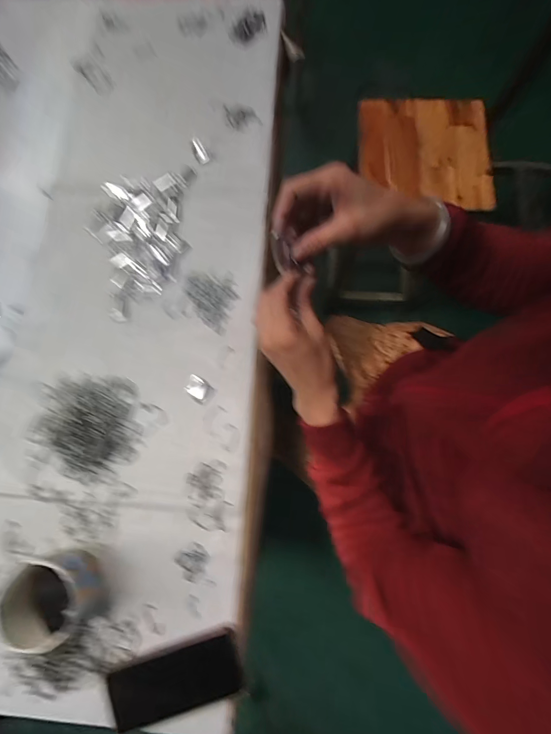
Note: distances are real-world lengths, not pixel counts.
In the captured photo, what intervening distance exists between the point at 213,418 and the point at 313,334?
23.2 centimetres

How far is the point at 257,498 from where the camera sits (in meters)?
0.460

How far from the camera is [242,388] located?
0.491m

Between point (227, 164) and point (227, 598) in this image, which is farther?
point (227, 164)

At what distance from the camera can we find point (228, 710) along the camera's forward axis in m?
0.407

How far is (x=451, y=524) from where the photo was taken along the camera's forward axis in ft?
0.979

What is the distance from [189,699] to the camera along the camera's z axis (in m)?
0.394

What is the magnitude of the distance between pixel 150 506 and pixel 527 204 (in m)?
1.520

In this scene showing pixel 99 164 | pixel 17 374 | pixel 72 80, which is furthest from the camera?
pixel 72 80

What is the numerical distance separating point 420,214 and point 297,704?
61.96 inches

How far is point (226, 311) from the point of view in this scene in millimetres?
520

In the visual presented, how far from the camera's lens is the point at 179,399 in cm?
49.3

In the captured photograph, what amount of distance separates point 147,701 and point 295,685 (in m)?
1.104

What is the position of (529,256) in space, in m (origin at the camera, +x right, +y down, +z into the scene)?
(0.273, -0.118, 0.354)

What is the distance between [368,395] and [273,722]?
4.294 ft

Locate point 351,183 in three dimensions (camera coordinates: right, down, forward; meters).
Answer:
(0.064, -0.155, 0.279)

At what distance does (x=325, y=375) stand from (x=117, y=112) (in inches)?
24.69

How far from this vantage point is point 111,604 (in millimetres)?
431

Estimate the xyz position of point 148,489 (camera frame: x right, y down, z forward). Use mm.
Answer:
(-179, 174, 463)

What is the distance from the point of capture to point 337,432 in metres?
0.331

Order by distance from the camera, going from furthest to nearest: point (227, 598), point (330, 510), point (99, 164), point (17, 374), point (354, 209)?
point (99, 164) > point (17, 374) > point (227, 598) > point (330, 510) > point (354, 209)

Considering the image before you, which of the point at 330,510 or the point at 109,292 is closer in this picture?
the point at 330,510

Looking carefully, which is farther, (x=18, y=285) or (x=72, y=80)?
(x=72, y=80)
